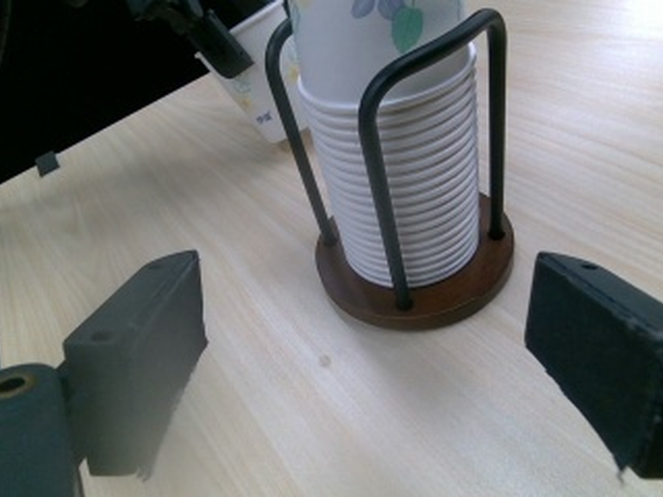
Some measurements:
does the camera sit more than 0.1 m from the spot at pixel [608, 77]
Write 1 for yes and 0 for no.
1
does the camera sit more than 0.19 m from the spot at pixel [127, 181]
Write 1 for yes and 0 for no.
1
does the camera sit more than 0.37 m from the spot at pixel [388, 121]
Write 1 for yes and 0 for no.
0
